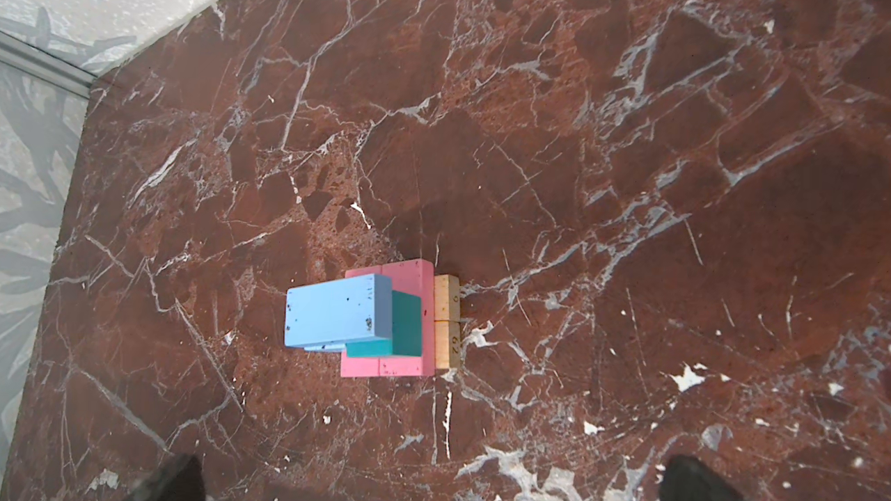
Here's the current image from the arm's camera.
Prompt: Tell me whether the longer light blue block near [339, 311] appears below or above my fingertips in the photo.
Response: In the photo, the longer light blue block near [339, 311] is above the fingertips.

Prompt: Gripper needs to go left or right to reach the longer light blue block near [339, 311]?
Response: Left!

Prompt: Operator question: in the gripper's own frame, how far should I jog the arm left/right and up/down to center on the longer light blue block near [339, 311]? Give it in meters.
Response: You'd move 0.041 m to the left and 0.061 m down.

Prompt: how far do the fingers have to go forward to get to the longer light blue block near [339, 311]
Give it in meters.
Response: 0.127 m more.

